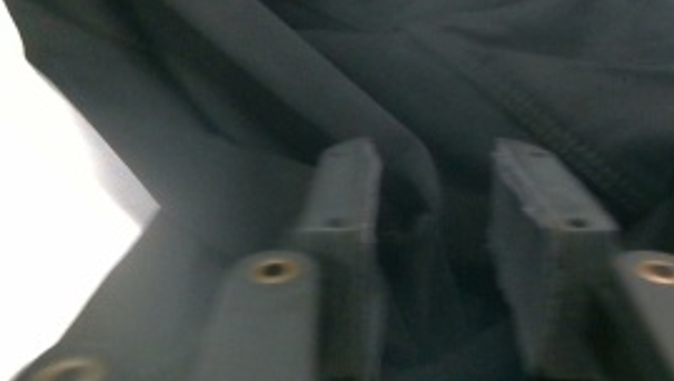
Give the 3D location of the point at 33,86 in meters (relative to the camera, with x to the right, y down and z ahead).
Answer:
(-0.105, -0.037, 0.196)

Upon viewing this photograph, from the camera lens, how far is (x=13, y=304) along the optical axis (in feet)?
0.505

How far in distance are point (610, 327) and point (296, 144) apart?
0.355 feet

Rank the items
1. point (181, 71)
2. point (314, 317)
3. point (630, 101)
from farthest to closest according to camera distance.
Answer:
point (181, 71) > point (630, 101) > point (314, 317)

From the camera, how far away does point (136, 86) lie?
175mm

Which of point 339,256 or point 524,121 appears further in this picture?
point 524,121

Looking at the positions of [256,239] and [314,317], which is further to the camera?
[256,239]

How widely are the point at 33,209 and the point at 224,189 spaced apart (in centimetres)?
5.9

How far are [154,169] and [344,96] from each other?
0.192ft

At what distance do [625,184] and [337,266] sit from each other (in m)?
0.094

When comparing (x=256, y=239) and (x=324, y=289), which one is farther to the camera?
(x=256, y=239)

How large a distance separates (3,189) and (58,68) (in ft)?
0.132

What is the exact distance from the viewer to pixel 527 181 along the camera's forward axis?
9.0 centimetres

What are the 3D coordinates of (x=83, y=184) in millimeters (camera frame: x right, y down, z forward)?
(-76, -2, 172)

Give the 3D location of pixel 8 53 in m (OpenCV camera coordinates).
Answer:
(-0.120, -0.051, 0.207)

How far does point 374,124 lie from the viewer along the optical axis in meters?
0.147

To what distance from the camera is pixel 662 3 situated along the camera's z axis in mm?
159

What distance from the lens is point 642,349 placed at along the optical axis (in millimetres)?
60

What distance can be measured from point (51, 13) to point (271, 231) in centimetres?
10.9

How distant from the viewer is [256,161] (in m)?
0.161

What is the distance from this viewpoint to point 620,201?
0.438 feet

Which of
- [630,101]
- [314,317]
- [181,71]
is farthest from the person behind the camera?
[181,71]

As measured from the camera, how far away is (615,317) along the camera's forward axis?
6.8 centimetres
